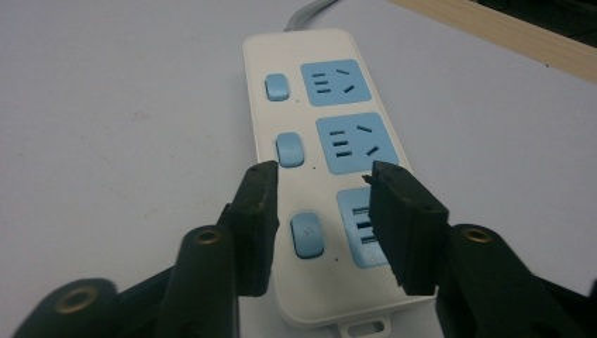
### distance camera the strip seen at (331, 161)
5.6 inches

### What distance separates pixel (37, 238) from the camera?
5.8 inches

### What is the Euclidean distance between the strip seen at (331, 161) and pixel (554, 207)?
5.1 inches

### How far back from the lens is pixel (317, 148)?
5.7 inches

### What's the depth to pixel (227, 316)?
2.0 inches

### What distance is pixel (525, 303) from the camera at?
2.0 inches

